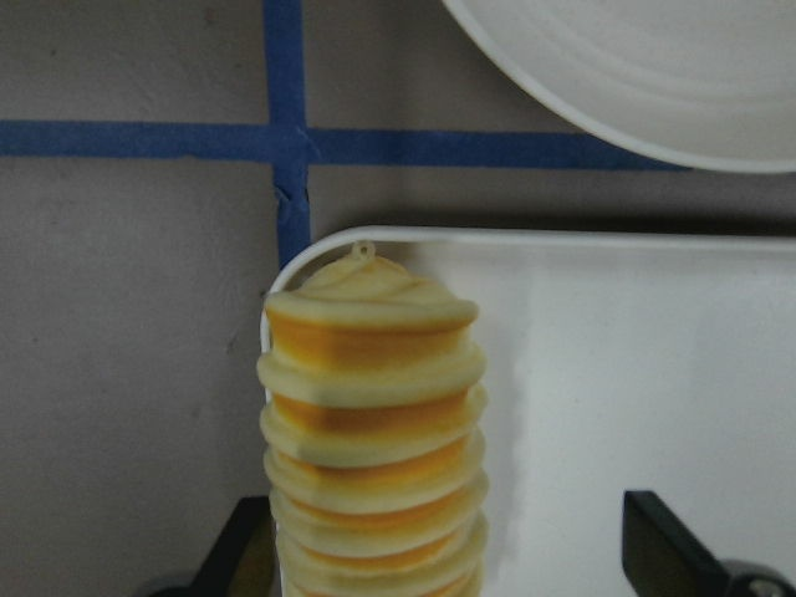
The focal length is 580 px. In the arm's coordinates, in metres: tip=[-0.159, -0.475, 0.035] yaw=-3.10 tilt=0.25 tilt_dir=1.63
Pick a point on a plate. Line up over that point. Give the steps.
Plate: at (680, 81)
Going straight down, the gripper lands at: (442, 503)
Error right in the image ≈ 0.063 m
Error up in the image ≈ 0.108 m
Image right, in the arm's axes = (cos(yaw), sin(yaw)) = (cos(-3.10), sin(-3.10)) = (-0.999, -0.042)
Image up, in the arm's axes = (-sin(yaw), cos(yaw)) = (0.042, -0.999)
Move = error right · image right + error up · image up = 0.063 · (-0.999, -0.042) + 0.108 · (0.042, -0.999) = (-0.058, -0.111) m
New position = tip + move = (-0.159, -0.475) + (-0.058, -0.111) = (-0.217, -0.586) m
Length of the move = √((-0.058)² + (-0.111)²) = 0.125 m
Lined up before the move (within 0.02 m)? 0.125 ≥ 0.02, so no
